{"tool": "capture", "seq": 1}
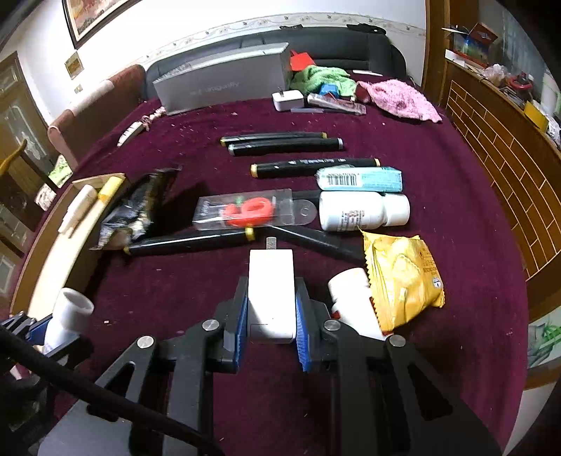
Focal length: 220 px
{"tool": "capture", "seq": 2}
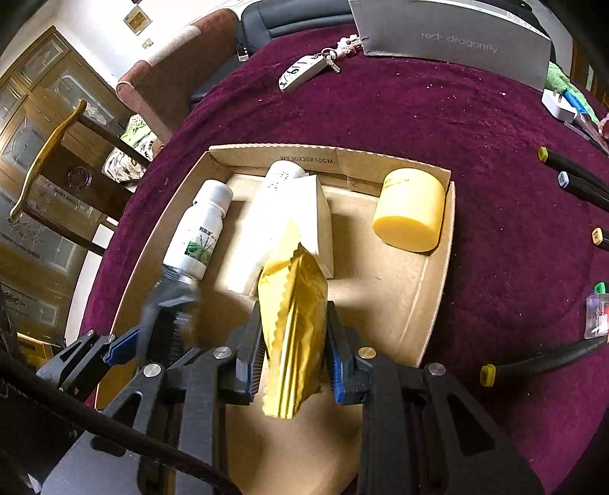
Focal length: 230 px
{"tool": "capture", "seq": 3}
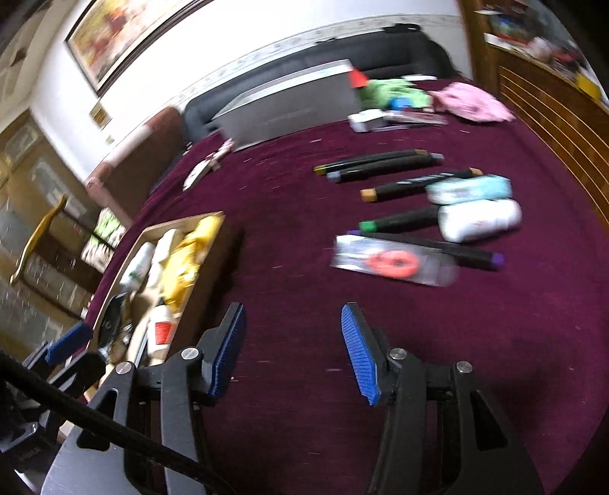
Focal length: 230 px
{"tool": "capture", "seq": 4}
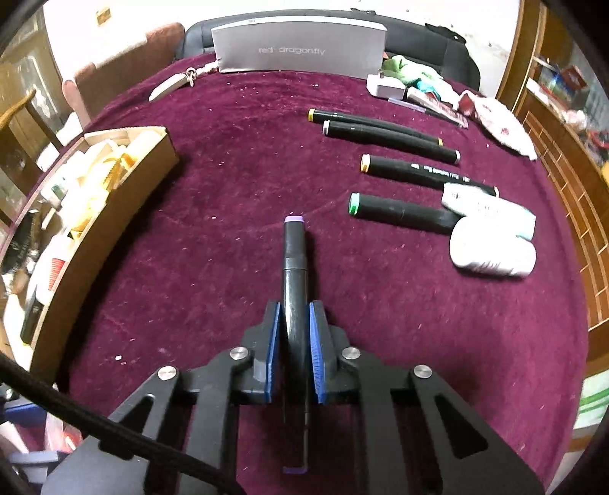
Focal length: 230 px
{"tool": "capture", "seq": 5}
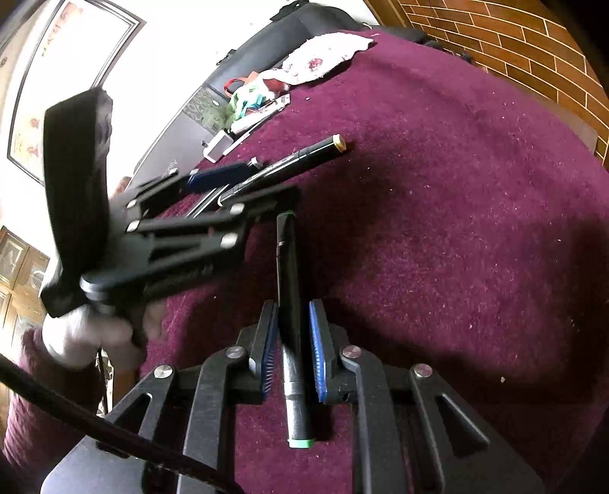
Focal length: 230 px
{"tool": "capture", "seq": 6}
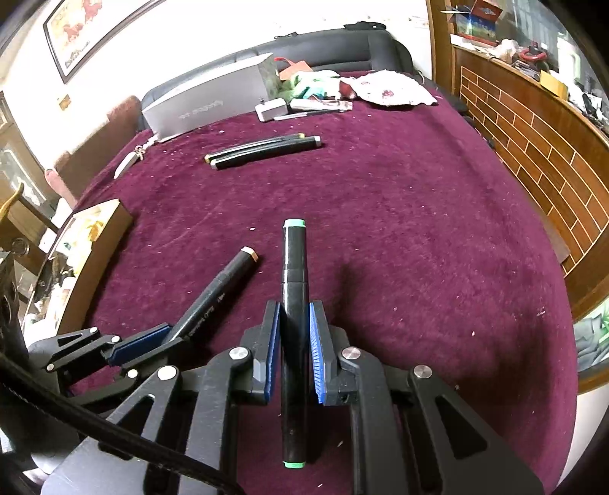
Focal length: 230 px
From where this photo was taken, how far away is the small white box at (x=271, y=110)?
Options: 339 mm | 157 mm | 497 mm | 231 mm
339 mm
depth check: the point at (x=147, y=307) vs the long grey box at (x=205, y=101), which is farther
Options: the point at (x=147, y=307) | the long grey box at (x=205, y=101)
the long grey box at (x=205, y=101)
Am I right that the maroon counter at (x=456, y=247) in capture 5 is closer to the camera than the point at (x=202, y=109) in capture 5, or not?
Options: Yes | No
Yes
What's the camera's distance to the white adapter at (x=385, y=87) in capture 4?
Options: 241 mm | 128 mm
241 mm
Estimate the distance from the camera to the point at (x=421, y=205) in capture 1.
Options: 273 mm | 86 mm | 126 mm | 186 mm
186 mm
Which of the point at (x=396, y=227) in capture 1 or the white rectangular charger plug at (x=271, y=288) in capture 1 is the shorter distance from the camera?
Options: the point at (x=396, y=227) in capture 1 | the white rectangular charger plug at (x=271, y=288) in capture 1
the white rectangular charger plug at (x=271, y=288) in capture 1
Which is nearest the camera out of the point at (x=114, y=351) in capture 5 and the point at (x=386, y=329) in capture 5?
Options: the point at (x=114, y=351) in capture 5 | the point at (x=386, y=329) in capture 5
the point at (x=386, y=329) in capture 5
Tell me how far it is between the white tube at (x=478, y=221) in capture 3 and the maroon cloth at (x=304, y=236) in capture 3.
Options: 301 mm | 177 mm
177 mm
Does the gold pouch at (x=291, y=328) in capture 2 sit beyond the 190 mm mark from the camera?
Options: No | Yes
No
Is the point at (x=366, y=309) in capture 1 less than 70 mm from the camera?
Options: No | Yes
No
